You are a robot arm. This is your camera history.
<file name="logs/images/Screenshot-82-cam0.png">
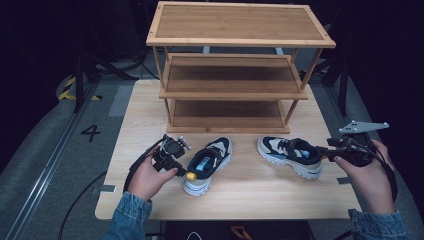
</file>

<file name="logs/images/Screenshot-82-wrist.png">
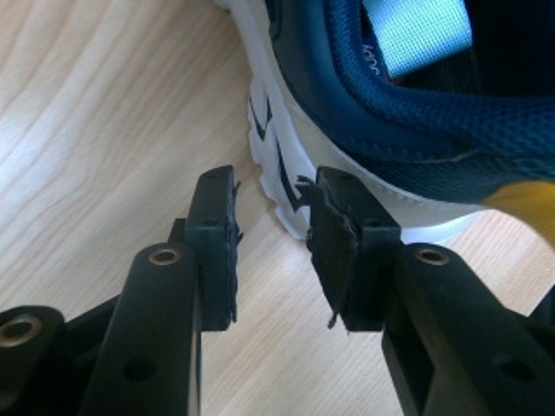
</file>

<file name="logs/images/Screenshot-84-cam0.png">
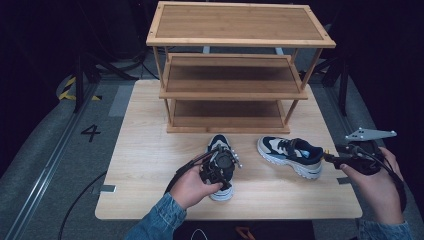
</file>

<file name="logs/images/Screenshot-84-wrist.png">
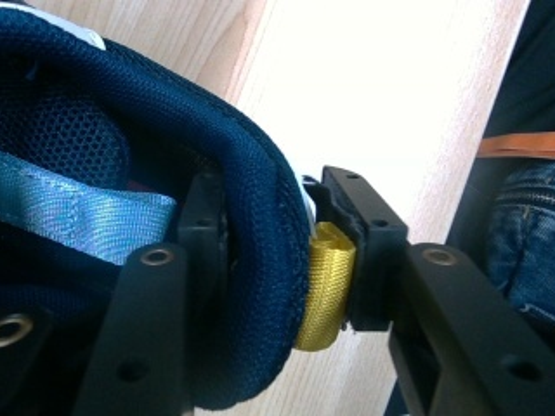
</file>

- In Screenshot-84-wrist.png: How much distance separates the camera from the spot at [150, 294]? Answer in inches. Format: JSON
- {"value_in": 2.6}
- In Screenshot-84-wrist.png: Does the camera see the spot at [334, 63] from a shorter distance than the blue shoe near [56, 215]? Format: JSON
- {"value": false}
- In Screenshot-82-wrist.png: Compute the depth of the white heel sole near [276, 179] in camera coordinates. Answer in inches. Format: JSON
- {"value_in": 5.2}
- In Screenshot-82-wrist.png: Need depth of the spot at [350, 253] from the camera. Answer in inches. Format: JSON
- {"value_in": 3.3}
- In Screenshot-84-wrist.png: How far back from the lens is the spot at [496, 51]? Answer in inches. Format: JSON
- {"value_in": 7.1}
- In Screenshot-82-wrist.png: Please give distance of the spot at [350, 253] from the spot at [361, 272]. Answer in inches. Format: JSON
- {"value_in": 0.2}
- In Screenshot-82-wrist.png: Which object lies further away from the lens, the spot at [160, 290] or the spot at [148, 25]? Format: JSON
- {"value": "spot at [148, 25]"}
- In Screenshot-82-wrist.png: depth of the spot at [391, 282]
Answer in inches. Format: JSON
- {"value_in": 3.3}
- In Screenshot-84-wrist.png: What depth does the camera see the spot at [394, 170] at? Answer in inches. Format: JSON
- {"value_in": 6.8}
